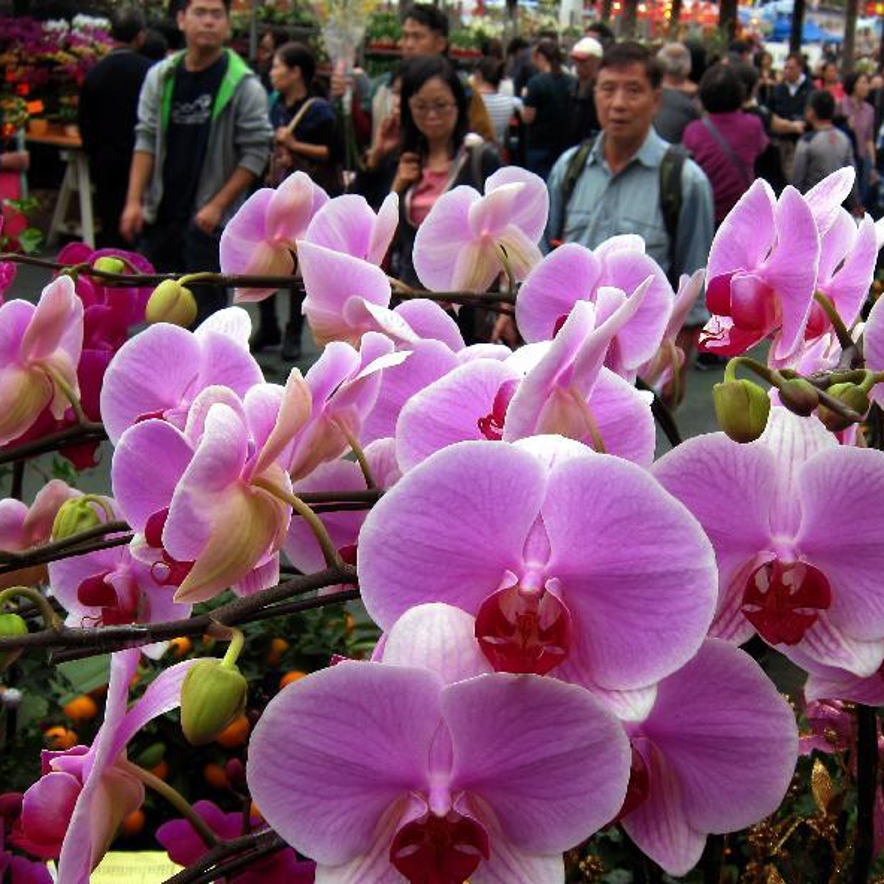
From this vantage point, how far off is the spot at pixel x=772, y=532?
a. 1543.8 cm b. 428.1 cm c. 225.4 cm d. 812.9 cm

c.

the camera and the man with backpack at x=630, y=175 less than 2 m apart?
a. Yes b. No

b.

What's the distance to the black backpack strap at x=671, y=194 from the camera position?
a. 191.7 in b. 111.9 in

a.

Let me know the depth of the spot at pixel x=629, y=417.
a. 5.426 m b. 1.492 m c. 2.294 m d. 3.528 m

c.

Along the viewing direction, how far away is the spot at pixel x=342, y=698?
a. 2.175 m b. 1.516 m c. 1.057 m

a.

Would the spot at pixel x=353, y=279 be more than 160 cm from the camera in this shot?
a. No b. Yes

b.

